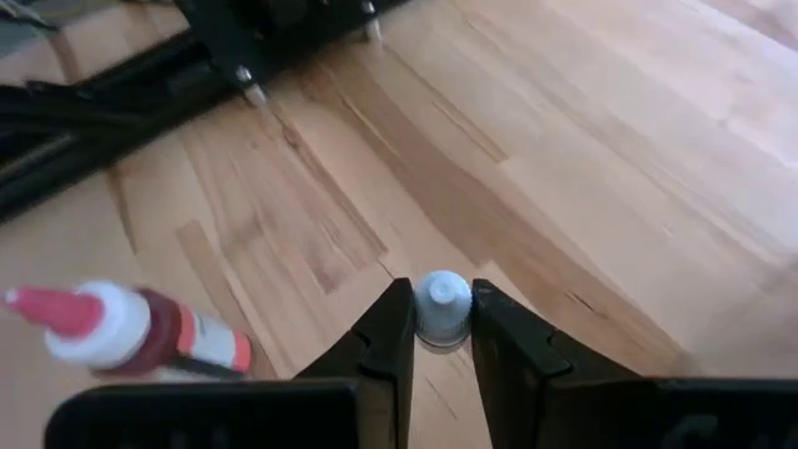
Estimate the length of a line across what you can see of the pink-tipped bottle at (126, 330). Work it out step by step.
True size ≈ 2.9 cm
Edge pixels: (118, 373), (135, 290)
Size in pixels = √((135 − 118)² + (373 − 290)²) = 85 px
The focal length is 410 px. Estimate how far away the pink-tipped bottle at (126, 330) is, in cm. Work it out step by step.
Depth = focal length × true size / size in pixels = 410 × 2.9 / 85 = 14.0 cm
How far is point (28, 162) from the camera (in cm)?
27.2
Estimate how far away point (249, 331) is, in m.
0.223
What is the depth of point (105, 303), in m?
0.133
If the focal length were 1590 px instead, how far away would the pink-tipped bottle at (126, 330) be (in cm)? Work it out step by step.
Depth = focal length × true size / size in pixels = 1590 × 2.9 / 85 = 54.2 cm
